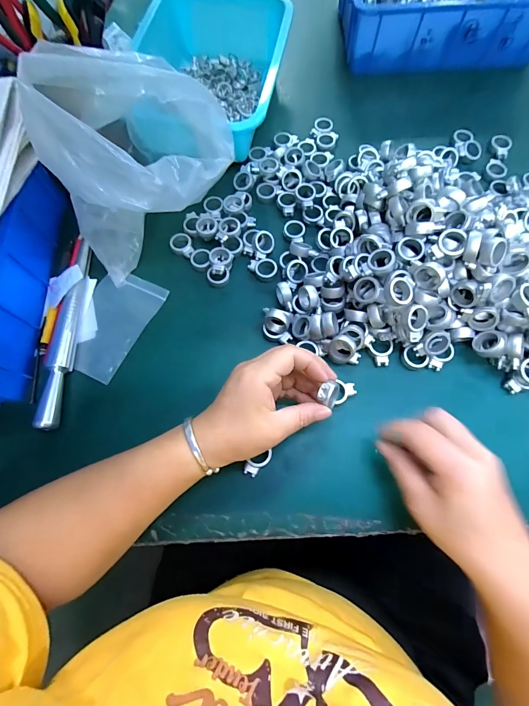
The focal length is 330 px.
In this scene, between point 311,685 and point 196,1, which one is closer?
point 311,685

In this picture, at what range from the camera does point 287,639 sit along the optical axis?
22.2 cm

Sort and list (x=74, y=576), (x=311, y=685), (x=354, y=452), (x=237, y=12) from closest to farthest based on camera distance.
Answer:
(x=311, y=685) < (x=74, y=576) < (x=354, y=452) < (x=237, y=12)

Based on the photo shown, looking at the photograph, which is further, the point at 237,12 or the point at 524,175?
the point at 237,12

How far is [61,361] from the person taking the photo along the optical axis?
346 millimetres

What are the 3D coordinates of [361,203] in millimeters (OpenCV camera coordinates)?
(112, -171, 383)

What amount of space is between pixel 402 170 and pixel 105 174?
0.944 ft

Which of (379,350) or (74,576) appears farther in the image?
(379,350)

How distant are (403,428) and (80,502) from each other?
0.830 ft

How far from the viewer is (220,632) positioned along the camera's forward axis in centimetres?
20.9

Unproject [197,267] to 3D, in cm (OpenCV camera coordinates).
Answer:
(-7.9, -10.0, 39.2)

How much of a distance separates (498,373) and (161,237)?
403 millimetres

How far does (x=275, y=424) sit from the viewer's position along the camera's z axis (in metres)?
0.261

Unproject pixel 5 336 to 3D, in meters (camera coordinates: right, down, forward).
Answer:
(-0.247, -0.015, 0.319)

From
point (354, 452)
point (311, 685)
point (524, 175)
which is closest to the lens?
point (311, 685)

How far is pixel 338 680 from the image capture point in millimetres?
204

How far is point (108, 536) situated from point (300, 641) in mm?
153

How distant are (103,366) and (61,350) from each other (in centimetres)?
4.4

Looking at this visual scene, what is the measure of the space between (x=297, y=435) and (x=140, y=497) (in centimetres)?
15.0

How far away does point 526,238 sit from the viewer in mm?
349

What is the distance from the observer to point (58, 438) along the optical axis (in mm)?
339

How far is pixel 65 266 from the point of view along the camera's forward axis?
39.6 cm

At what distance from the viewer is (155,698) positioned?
0.539 ft
